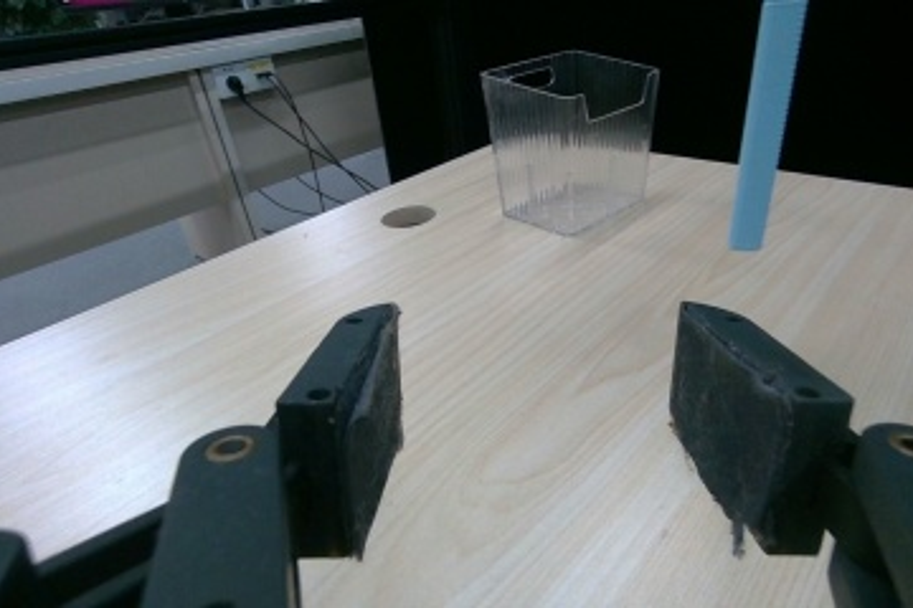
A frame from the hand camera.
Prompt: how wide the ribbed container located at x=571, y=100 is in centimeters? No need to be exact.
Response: 12

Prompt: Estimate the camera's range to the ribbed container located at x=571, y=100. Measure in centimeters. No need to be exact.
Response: 36

